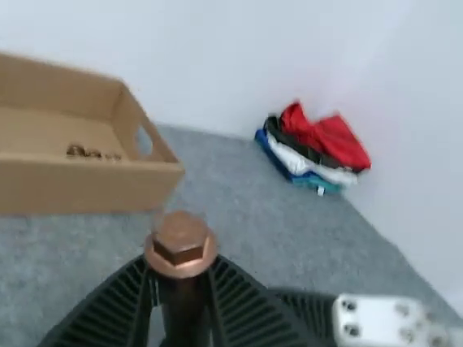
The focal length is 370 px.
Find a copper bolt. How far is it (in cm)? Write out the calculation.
Location: (180, 247)
Opposite edges: (160, 273), (204, 221)
Size in pixels = √((204 - 160)² + (273 - 221)²) = 68 px
Physical size ≈ 2.1 cm
Depth = focal length · physical size / size in pixels = 370 · 2.1 / 68 = 11.4 cm
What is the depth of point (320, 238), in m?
0.568
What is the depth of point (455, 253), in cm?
58.9
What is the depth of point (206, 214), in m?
0.469
